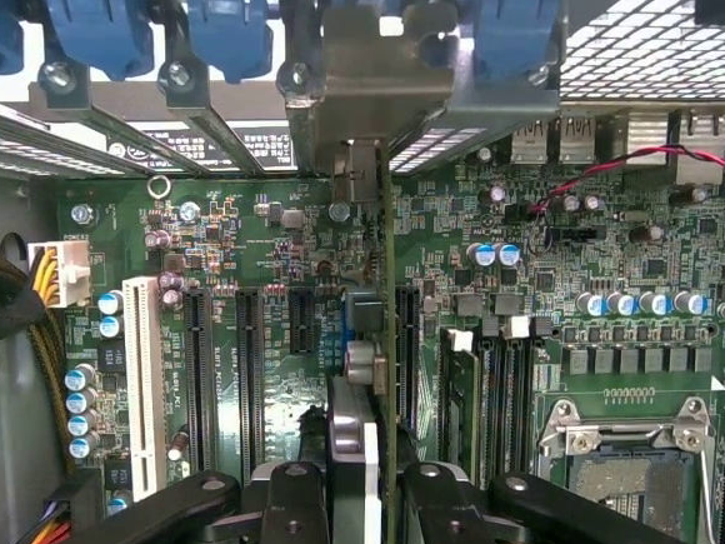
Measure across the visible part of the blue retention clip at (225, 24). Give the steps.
Actual size ≈ 1.1 cm
Edge pixels: (190, 28), (267, 21)
Size in pixels = √((267 - 190)² + (28 - 21)²) = 77 px
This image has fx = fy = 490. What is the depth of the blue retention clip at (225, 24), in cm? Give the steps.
Distance from the camera = focal length × actual size / size in pixels = 490 × 1.1 / 77 = 7.0 cm
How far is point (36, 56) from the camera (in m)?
0.080
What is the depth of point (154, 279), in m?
0.186
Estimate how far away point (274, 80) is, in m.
0.083
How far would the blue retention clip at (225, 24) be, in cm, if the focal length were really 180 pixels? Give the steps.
Distance from the camera = focal length × actual size / size in pixels = 180 × 1.1 / 77 = 2.6 cm
